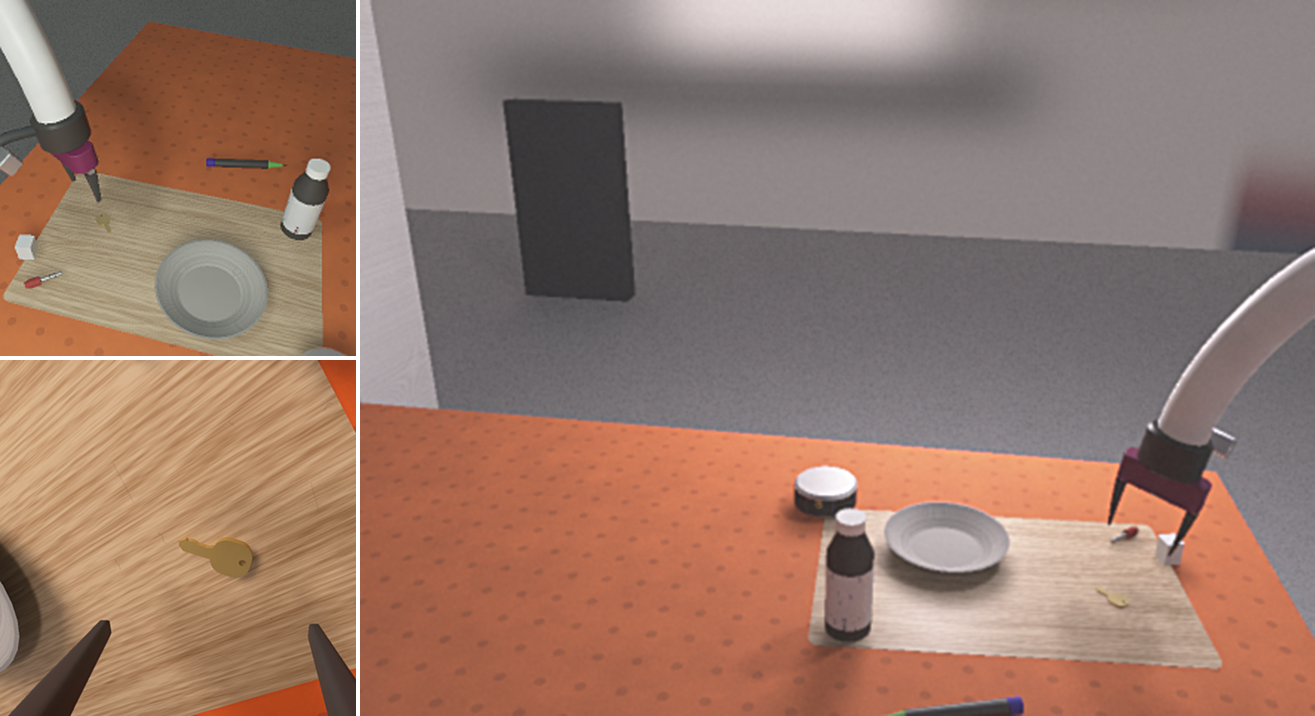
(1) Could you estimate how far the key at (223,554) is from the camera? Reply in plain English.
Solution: About 19.1 centimetres from the camera.
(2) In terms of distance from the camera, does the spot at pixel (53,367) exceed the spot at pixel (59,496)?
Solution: no
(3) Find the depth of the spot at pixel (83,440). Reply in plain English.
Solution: The depth is 18.8 centimetres.
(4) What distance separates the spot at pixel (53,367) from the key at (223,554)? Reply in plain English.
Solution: My estimate is 12.0 centimetres.
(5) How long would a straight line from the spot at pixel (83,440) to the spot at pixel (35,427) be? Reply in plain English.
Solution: approx 2.6 centimetres
